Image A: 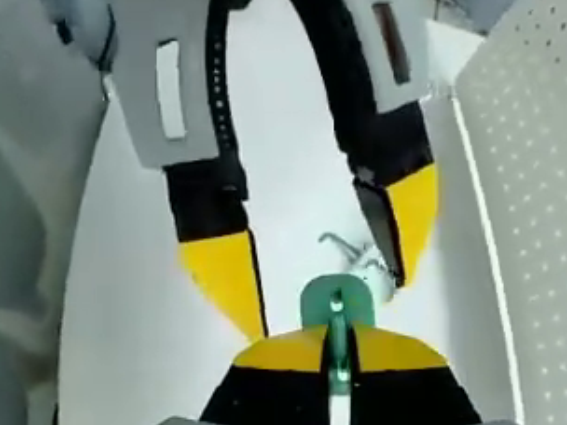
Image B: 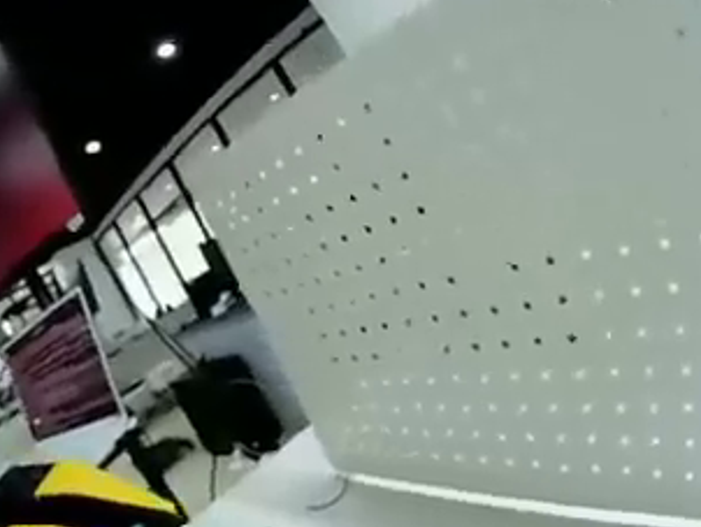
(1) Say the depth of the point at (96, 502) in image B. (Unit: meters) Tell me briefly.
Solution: Close to 0.111 meters.
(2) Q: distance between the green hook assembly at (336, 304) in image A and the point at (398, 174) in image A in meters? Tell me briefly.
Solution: Somewhere around 0.050 meters.
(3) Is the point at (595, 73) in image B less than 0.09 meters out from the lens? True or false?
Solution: False
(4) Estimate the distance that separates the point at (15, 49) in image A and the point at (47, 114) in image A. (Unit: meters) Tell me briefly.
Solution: I'd say 0.066 meters.
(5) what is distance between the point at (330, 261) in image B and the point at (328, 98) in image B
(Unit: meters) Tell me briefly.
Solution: approx 0.137 meters
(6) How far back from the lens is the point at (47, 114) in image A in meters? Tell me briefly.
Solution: Maybe 0.295 meters.
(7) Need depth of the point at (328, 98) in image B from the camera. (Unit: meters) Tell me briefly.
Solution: 0.344 meters from the camera.
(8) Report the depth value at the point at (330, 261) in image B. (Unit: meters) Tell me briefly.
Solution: It's 0.411 meters away.
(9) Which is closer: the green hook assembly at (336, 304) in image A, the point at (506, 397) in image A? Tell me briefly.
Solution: The green hook assembly at (336, 304) in image A, by the look of it.
